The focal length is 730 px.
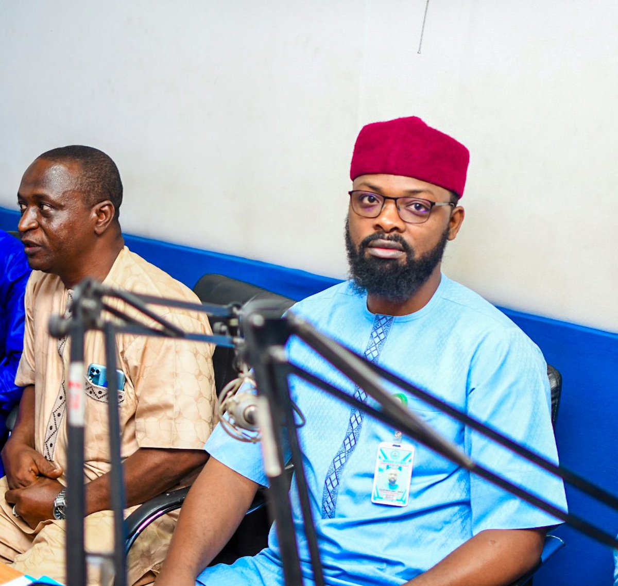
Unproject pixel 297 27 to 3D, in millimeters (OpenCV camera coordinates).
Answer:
(-38, -872, 2391)

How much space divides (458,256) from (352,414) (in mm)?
690

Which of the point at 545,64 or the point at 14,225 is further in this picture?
the point at 14,225

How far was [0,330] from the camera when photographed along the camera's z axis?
250 cm

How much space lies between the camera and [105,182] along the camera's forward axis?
2.19 m

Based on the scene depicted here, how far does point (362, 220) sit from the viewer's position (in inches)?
66.7

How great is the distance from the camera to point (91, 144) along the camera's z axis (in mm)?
3168

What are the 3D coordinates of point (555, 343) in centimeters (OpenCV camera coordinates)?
(65, 13, 191)

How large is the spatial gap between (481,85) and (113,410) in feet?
5.26

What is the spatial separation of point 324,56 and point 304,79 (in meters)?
0.11

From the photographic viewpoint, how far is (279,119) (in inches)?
98.0

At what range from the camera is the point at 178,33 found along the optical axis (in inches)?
109

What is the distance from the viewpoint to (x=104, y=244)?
215 centimetres

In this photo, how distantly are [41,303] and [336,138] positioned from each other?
1.06 metres

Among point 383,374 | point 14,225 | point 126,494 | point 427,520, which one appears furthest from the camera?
point 14,225

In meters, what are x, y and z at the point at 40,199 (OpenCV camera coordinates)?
(-0.78, -0.27, 2.12)

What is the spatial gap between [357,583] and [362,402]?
1.04m

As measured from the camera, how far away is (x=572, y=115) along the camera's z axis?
184cm

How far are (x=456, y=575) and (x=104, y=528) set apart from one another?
0.91 m

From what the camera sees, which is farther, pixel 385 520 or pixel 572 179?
pixel 572 179

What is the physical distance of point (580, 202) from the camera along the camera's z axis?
185cm

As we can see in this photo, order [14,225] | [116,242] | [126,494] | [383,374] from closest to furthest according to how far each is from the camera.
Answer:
[383,374] → [126,494] → [116,242] → [14,225]

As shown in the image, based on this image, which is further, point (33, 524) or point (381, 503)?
point (33, 524)
